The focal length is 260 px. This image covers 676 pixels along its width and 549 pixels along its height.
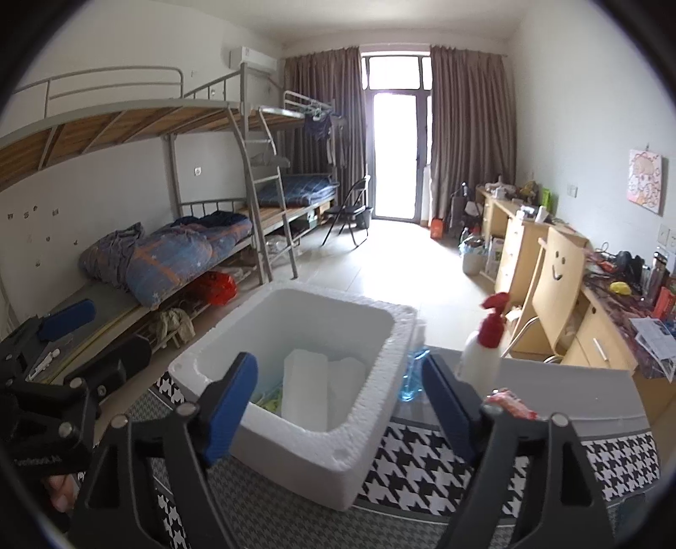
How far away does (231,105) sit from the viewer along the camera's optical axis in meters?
1.358

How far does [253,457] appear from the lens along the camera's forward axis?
191 millimetres

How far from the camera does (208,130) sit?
216.1 cm

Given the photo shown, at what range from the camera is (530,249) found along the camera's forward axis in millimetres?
1319

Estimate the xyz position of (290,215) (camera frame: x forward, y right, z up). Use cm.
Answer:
(258.1, -49.3, 74.9)

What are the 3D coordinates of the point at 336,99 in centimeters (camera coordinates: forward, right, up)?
(296.1, -3.6, 266.0)

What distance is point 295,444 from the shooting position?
0.437ft

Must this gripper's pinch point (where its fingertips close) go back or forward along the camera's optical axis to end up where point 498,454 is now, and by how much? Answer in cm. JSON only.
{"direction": "back", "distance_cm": 7.7}

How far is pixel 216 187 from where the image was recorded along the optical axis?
2608 millimetres

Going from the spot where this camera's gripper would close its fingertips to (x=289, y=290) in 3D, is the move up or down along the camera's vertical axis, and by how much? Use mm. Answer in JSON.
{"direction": "up", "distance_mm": 33}

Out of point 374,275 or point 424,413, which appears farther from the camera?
point 374,275

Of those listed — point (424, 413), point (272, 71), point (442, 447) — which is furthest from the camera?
point (272, 71)

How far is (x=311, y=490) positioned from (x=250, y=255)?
2.370 m

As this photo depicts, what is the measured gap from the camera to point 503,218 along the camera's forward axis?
1.993 metres

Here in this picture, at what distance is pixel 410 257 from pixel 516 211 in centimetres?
124.5

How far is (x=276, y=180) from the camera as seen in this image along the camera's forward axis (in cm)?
190.5

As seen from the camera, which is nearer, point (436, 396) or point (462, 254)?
point (436, 396)

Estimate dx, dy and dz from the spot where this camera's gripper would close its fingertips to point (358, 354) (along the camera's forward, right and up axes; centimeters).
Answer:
(14.9, 2.0, -3.7)

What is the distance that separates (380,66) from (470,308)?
348.8 cm

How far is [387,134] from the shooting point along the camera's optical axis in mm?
3197

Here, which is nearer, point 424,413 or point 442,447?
point 442,447

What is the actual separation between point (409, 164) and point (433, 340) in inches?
109.15

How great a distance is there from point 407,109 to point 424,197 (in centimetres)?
134.4

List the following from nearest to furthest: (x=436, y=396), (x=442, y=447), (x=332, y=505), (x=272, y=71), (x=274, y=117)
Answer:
(x=436, y=396)
(x=332, y=505)
(x=442, y=447)
(x=274, y=117)
(x=272, y=71)

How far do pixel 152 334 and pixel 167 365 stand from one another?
0.269 m

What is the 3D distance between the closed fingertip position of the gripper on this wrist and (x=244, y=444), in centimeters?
13.0

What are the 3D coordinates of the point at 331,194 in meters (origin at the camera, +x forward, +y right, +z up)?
(3.347, -0.103, 1.263)
